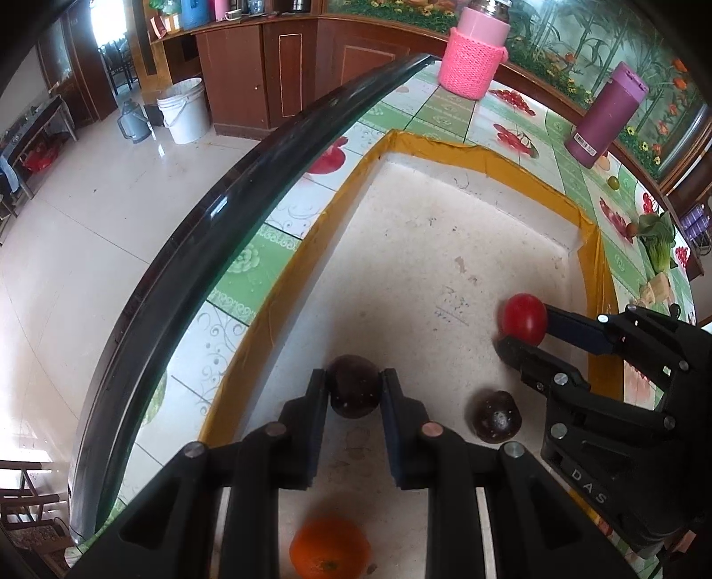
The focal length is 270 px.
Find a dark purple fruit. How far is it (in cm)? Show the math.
Pixel: (354, 390)
Edges: (351, 354), (357, 418)
Size in pixels = √((357 - 351)² + (418 - 354)²) = 64 px
Physical size ≈ 2.8 cm
Depth = focal length × physical size / size in pixels = 270 × 2.8 / 64 = 11.8 cm
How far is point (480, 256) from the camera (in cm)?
16.7
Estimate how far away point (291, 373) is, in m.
0.13
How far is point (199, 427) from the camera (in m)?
0.11
